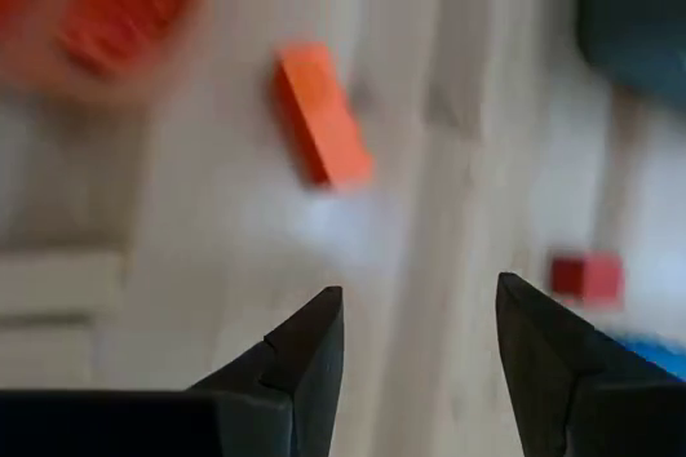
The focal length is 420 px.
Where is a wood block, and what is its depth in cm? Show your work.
Position in the image: (311, 101)
Edge pixels: (289, 46), (346, 187)
Size in pixels = √((346 - 289)² + (187 - 46)²) = 152 px
Physical size ≈ 6.5 cm
Distance from the camera = focal length · physical size / size in pixels = 420 · 6.5 / 152 = 18.0 cm
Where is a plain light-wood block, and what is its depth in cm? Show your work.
Position in the image: (41, 283)
Edge pixels: (31, 253), (34, 314)
Size in pixels = √((34 - 31)² + (314 - 253)²) = 61 px
Physical size ≈ 2.4 cm
Distance from the camera = focal length · physical size / size in pixels = 420 · 2.4 / 61 = 16.5 cm
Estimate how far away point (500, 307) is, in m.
0.102
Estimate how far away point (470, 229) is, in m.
0.243
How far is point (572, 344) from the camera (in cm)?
7.5
